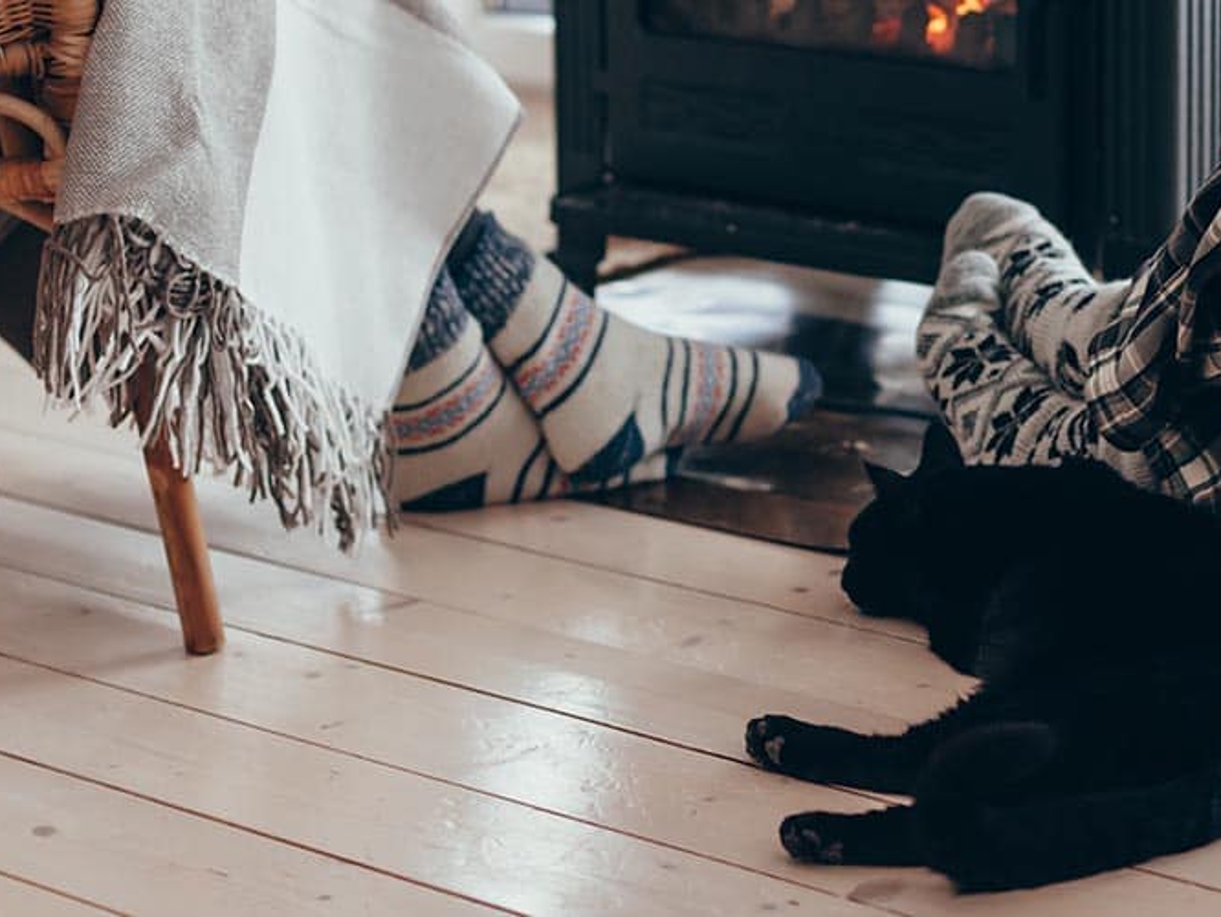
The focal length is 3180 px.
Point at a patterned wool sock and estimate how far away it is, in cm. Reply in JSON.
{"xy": [613, 367], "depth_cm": 281.5}
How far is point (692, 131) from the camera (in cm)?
314.5
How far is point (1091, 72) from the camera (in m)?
2.886
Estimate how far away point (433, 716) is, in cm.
237.2
